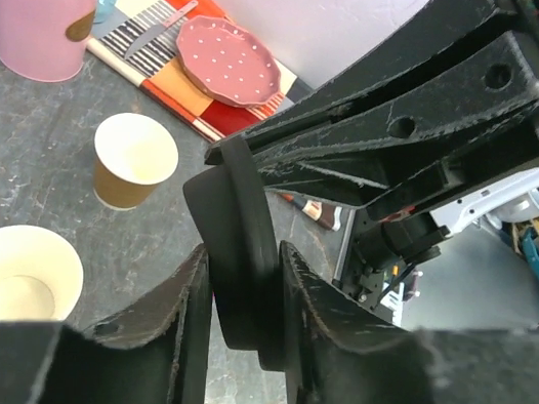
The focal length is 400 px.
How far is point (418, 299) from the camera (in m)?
0.651
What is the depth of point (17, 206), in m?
0.426
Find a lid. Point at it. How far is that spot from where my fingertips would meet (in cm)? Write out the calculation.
Where the fingertips would meet: pixel (246, 249), depth ≈ 14.9 cm
Lid: pixel (236, 209), depth ≈ 13.2 cm
Ahead = object depth - fingertip depth = 13.2 - 14.9 = -1.7 cm
Right of the fingertips ≈ -0.3 cm
Down from the fingertips ≈ -1.5 cm
Distance = √(ahead² + right² + down²) = √((-1.7)² + (-0.3)² + (-1.5)²) = 2.3 cm
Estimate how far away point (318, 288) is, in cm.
10.1
